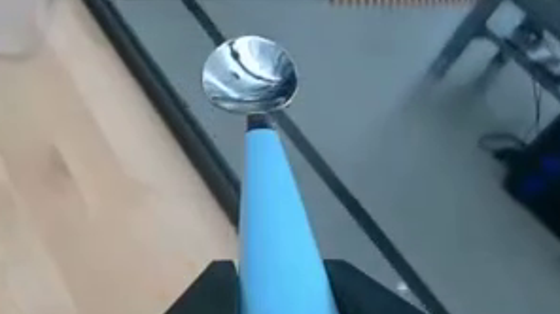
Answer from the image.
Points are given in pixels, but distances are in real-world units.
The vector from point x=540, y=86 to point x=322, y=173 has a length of 5ft.
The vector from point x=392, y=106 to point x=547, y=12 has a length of 2ft.
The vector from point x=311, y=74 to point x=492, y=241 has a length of 3ft.
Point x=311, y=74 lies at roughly 8ft from the camera.
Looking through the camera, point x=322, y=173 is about 7ft away.
